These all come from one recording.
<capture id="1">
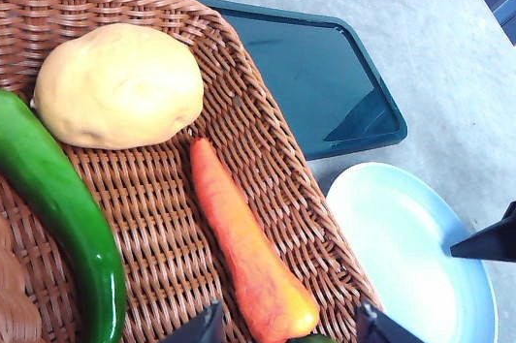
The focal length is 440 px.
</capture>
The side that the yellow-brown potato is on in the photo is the left.
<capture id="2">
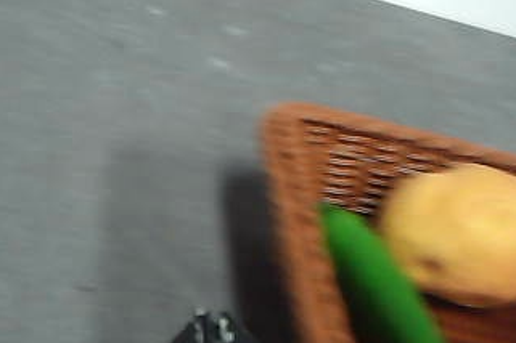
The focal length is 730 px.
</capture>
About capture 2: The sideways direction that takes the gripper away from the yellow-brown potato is left.
